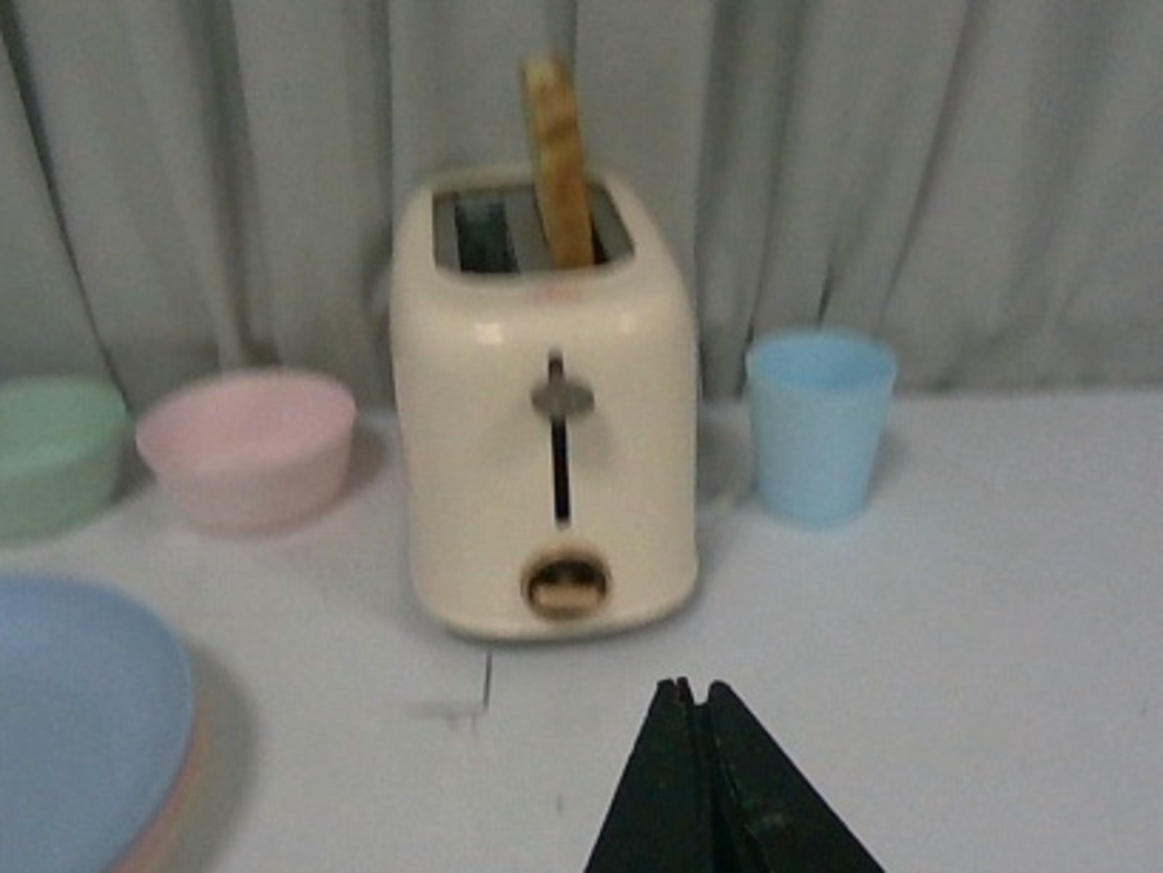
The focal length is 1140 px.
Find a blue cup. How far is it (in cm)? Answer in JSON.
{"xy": [811, 450], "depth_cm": 57.5}
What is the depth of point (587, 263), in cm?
50.5
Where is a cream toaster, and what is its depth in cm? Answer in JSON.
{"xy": [544, 379], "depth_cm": 44.0}
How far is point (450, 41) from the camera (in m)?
0.588
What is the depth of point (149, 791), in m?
0.410
